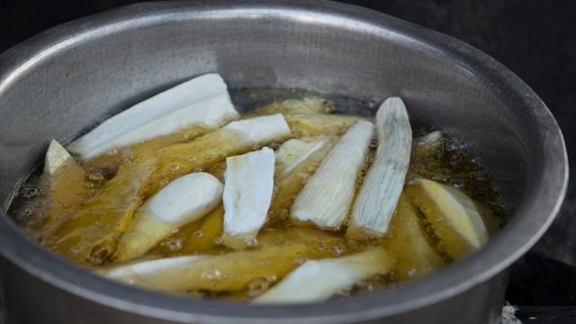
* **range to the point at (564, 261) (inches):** 43
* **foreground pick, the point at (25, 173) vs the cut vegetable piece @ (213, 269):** cut vegetable piece @ (213, 269)
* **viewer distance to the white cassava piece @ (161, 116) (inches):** 33
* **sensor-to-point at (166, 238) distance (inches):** 29
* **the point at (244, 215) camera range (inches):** 29
